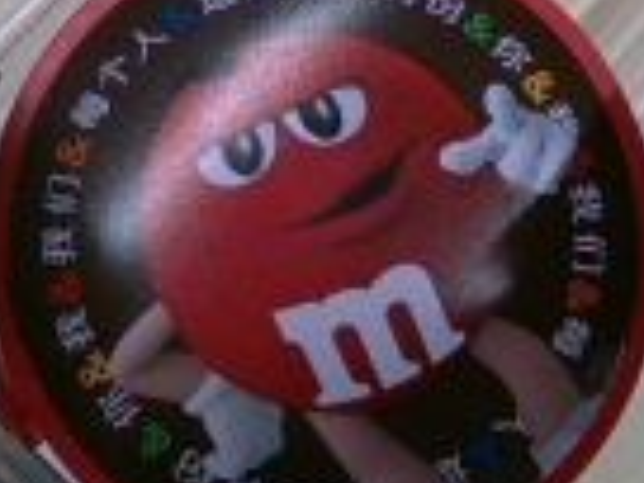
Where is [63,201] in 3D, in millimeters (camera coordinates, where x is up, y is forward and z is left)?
(4, 88, 22)

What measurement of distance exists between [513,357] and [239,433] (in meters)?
0.024

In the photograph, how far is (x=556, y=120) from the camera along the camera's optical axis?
90 mm

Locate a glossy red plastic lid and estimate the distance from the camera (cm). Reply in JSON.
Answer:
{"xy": [324, 248], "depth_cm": 8.7}

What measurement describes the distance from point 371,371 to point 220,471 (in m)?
0.015

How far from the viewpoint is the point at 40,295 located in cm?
8.7

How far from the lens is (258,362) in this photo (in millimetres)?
86

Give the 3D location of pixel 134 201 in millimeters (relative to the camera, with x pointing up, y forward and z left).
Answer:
(4, 87, 16)

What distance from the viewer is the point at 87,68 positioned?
3.48 inches

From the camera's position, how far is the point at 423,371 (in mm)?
87

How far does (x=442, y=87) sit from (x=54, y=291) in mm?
38

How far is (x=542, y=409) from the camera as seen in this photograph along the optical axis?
89 mm

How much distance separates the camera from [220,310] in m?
0.086

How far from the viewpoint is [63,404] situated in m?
0.087

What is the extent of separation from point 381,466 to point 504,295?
17mm
